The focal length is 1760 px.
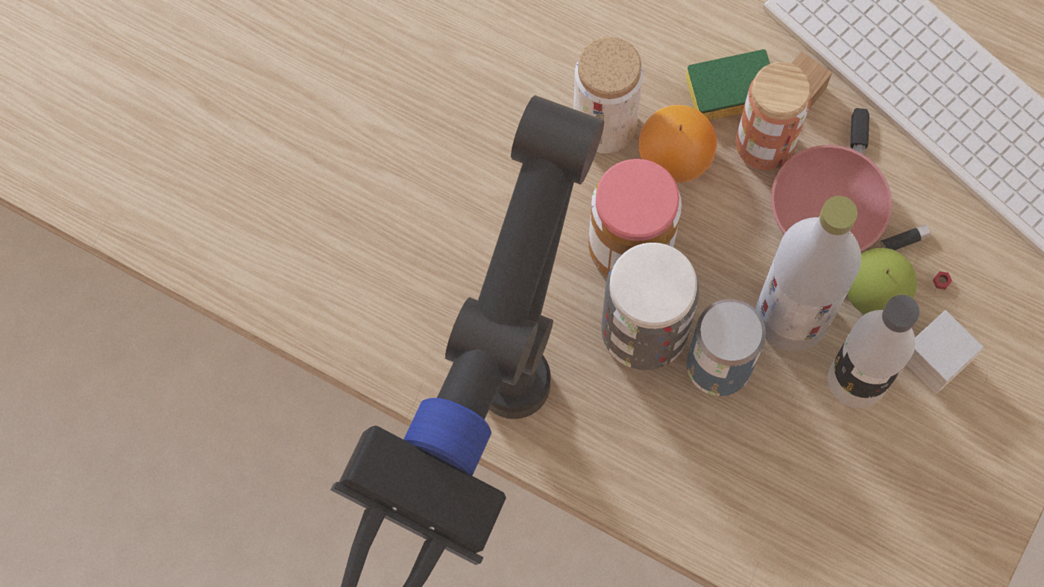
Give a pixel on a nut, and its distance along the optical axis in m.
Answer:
(944,275), 1.803 m

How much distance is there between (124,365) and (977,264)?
3.946 feet

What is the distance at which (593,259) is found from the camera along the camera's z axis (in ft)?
5.92

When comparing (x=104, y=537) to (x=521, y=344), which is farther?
(x=104, y=537)

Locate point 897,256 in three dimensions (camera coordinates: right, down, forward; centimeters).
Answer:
(37.3, -3.7, 175.3)

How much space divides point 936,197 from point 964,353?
7.54 inches

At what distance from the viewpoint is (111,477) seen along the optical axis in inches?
94.11

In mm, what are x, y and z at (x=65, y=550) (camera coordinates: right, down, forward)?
(-611, 344, 2361)

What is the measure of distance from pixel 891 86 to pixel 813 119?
0.287ft

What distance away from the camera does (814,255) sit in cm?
157.4

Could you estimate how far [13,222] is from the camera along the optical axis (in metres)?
2.51

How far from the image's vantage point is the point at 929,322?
179.3cm

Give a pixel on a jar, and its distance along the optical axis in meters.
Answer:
[773, 115], 1.716 meters

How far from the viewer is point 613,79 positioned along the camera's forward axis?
1.71 m

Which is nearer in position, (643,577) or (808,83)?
(808,83)

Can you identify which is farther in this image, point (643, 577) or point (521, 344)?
point (643, 577)

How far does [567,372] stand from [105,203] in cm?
51.5

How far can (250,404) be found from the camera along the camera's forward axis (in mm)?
2420

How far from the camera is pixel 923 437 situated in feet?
5.76
